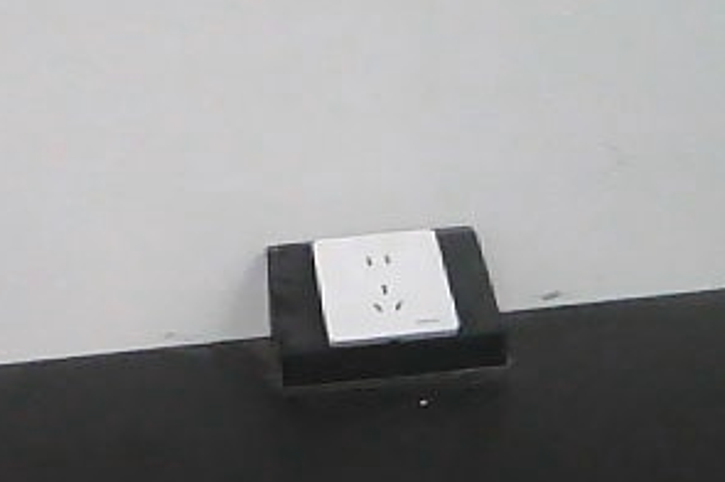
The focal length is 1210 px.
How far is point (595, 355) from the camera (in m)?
0.79
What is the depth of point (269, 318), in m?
0.81
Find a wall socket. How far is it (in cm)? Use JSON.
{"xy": [387, 288], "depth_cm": 80.1}
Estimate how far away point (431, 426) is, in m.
0.71
